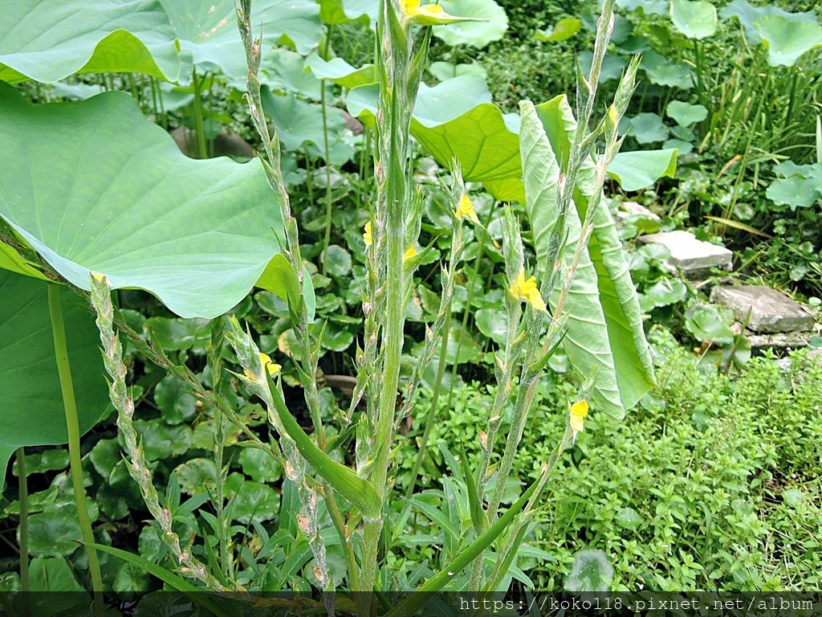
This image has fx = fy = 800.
true length of the green leaf blade at (x=594, y=281) (metres)	0.39
the tall green plant stem at (x=327, y=157) compared to the gray rock at (x=690, y=252), nearer	tall green plant stem
Distance (the tall green plant stem at (x=327, y=157), the green leaf blade at (x=594, y=281)) (metres)	0.80
